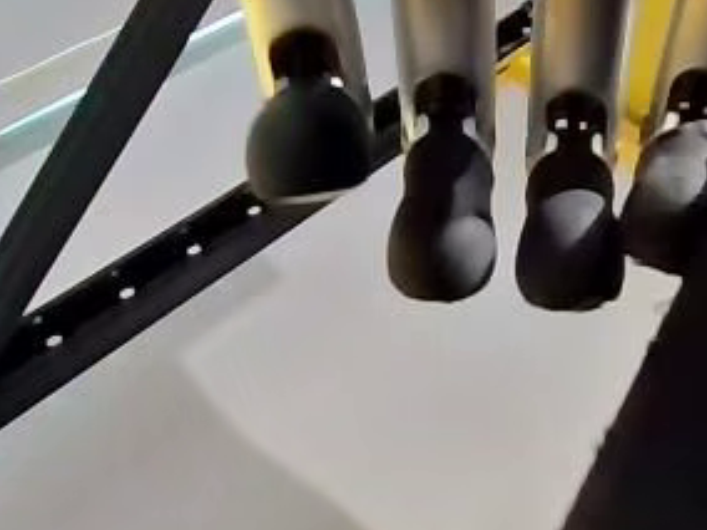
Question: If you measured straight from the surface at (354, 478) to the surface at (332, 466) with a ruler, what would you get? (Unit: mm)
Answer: 22 millimeters

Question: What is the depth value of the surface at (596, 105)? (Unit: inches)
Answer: 4.6 inches

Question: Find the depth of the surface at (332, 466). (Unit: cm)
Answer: 67.3 centimeters

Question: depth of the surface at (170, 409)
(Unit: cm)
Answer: 70.0 centimeters

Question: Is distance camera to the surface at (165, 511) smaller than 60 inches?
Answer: Yes

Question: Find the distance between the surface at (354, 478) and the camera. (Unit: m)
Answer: 0.668 meters

